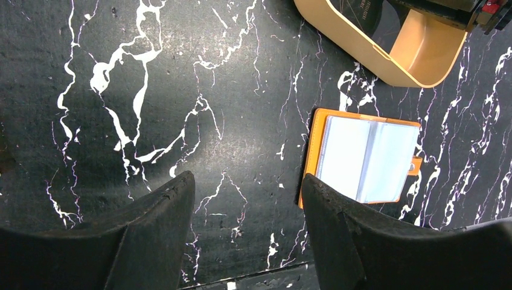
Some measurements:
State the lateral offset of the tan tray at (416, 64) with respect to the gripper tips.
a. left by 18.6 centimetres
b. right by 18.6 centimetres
b.
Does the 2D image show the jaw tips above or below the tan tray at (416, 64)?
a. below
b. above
a.
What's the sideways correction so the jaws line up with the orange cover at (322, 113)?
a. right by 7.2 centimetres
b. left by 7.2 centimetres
a.
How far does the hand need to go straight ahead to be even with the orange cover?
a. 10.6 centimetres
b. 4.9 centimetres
a.
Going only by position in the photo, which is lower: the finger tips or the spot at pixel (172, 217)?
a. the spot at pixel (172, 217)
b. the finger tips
a.
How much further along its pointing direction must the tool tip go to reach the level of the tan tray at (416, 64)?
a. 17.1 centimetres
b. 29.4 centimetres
a.
